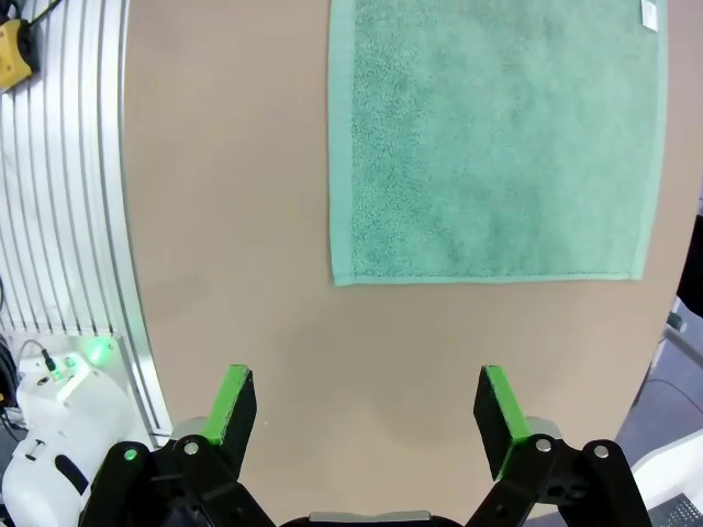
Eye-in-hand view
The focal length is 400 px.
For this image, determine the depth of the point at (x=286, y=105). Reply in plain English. In camera coordinates, the point at (x=286, y=105) has a depth of 0.277 m.
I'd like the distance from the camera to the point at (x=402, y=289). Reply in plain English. The depth of the point at (x=402, y=289) is 0.341 m.
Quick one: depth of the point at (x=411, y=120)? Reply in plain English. The photo places the point at (x=411, y=120) at a depth of 0.288 m.
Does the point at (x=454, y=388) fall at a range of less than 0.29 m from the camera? No
